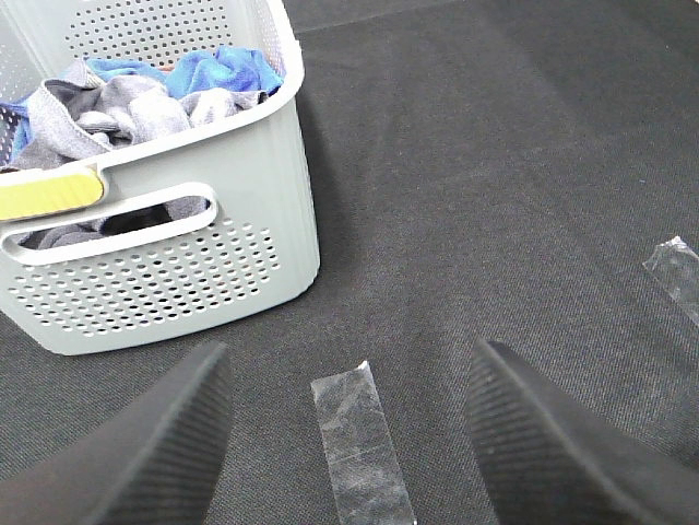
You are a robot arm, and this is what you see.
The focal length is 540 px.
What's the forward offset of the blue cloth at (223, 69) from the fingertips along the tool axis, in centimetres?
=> roughly 42.3 centimetres
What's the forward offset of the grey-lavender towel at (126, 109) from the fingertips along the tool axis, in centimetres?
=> roughly 34.4 centimetres
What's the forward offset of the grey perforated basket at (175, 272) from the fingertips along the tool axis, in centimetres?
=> roughly 22.6 centimetres
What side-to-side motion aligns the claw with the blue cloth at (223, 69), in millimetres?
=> left by 108 millimetres
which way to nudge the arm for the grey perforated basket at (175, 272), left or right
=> left
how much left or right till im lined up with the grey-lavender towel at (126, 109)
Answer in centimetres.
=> left by 17.2 centimetres
